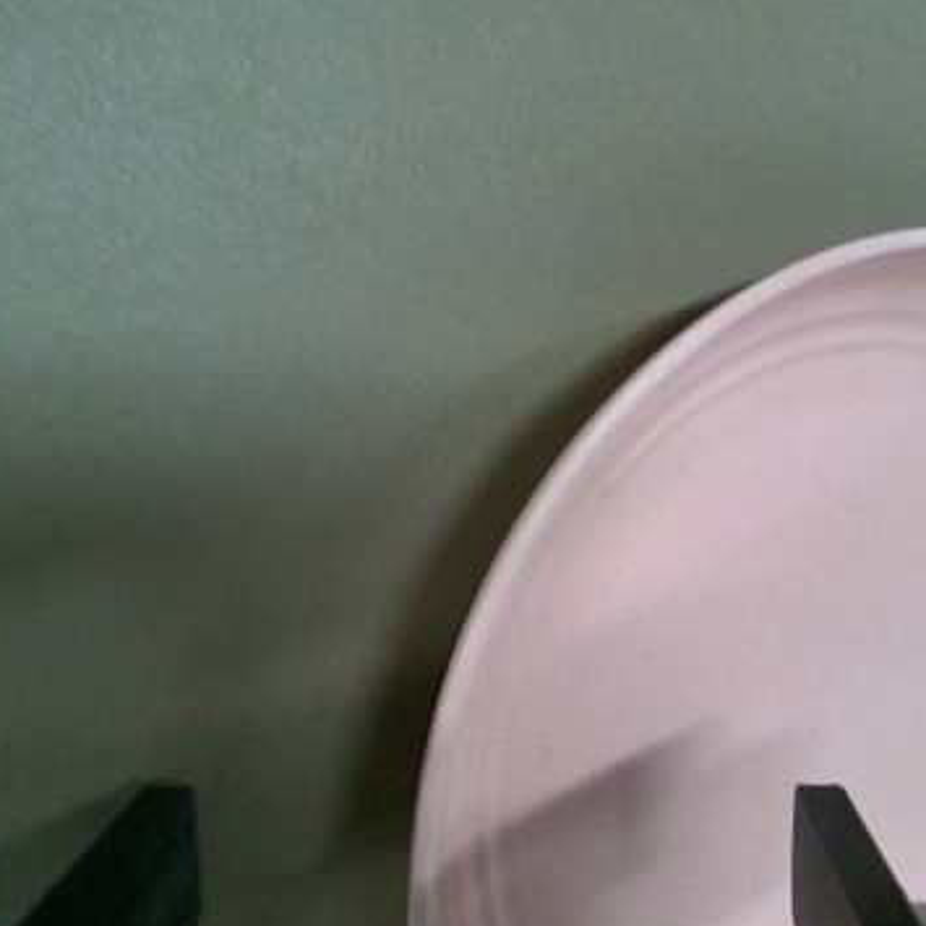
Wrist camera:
How much should the hand move in the plane normal to the approach direction to point right at the pink plate near x=914, y=538?
(A) right by 8.0 centimetres and up by 3.7 centimetres
(B) left by 8.0 centimetres and up by 3.7 centimetres
(C) right by 8.0 centimetres and down by 3.7 centimetres
(D) left by 8.0 centimetres and down by 3.7 centimetres
(A) right by 8.0 centimetres and up by 3.7 centimetres

What's the approach distance from the fingertips to the pink plate near x=914, y=538?
(A) 1.6 centimetres
(B) 2.5 centimetres
(C) 6.3 centimetres
(D) 4.0 centimetres
(D) 4.0 centimetres

